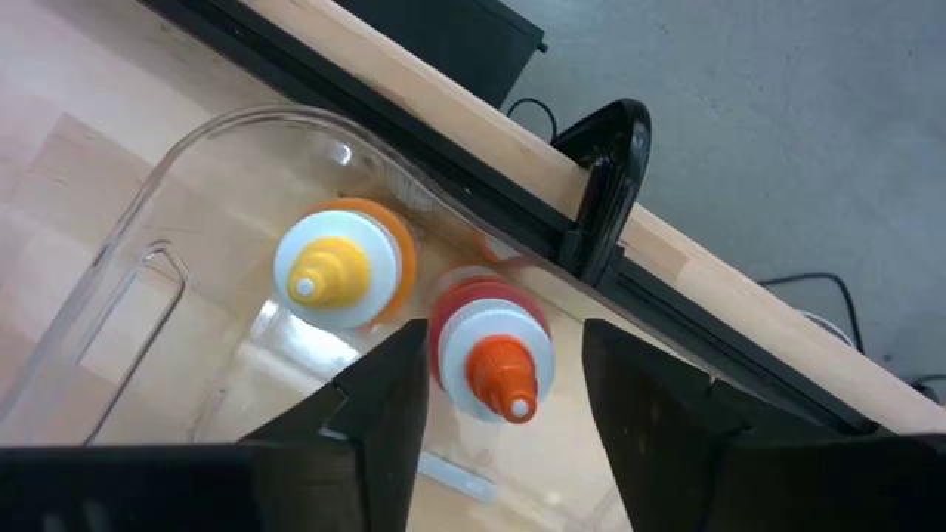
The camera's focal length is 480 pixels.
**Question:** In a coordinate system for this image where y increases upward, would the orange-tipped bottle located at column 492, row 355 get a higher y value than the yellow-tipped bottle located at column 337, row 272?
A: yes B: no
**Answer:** B

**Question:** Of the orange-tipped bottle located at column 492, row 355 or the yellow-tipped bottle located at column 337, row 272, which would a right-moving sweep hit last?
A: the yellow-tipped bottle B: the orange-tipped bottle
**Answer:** B

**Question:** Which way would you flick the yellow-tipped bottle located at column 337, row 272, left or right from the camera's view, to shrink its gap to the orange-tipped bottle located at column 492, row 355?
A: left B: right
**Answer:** B

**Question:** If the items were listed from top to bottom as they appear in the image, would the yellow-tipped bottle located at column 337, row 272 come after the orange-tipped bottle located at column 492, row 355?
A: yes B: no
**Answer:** B

